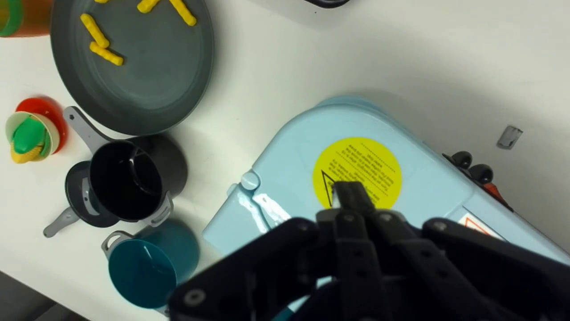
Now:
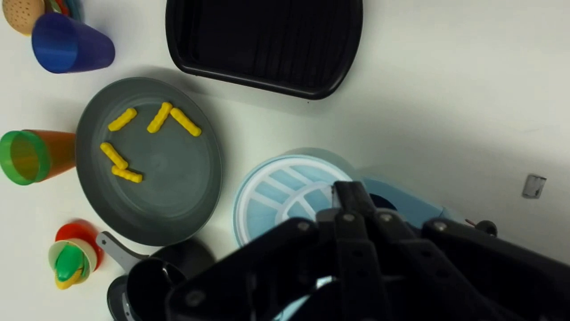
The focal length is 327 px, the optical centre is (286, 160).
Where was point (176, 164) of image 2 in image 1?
[162, 53]
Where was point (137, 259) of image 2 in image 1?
[105, 141]
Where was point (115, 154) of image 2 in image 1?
[96, 30]
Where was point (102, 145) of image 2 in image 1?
[83, 16]
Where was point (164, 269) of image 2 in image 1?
[131, 159]
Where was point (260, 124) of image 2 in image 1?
[260, 26]
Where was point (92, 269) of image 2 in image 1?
[53, 150]
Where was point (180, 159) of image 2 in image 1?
[167, 49]
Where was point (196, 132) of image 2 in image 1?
[190, 21]
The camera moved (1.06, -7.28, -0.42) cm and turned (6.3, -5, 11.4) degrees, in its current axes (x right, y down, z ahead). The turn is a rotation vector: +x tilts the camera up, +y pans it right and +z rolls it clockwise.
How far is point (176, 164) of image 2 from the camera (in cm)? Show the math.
Same point in image 1: (162, 53)
Lens distortion: small
Without the rotation = (162, 53) rotated by (-6.3, 5, -11.4) degrees = (182, 116)
Shift in y = 116 - 164 = -48 px
Pixels from centre = 116 - 160 = -44 px
Depth = (focal length × move down - pixels from centre × move ahead) / shift = (327 × (-7.28) - (-44) × (-0.42)) / (-48) = (-2380.56 - 18.48) / (-48) = -2399.04 / (-48) = 50.0 cm
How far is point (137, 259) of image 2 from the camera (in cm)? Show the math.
Same point in image 1: (105, 141)
Lens distortion: small
Without the rotation = (105, 141) rotated by (-6.3, 5, -11.4) degrees = (143, 209)
Shift in y = 209 - 259 = -50 px
Pixels from centre = 209 - 160 = 49 px
Depth = (focal length × move down - pixels from centre × move ahead) / shift = (327 × (-7.28) - 49 × (-0.42)) / (-50) = (-2380.56 - (-20.58)) / (-50) = -2359.98 / (-50) = 47.2 cm
